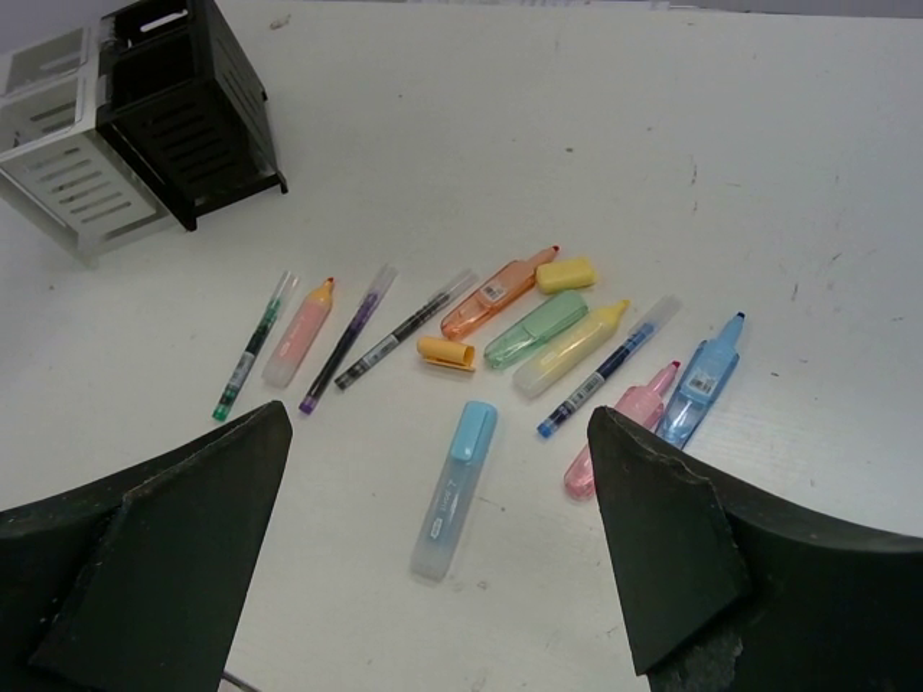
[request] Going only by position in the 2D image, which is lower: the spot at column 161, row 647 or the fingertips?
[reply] the spot at column 161, row 647
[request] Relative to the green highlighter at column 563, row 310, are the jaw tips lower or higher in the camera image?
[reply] lower
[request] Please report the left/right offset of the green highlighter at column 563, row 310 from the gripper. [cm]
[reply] right by 8.0 cm
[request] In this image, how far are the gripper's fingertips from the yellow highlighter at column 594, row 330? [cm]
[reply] 27.7 cm
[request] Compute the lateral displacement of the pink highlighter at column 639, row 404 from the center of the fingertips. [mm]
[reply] right by 122 mm
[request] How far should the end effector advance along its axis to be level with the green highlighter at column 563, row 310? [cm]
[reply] 20.8 cm
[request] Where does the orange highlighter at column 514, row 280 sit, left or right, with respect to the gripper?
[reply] right
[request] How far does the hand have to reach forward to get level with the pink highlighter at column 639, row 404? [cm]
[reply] 12.8 cm
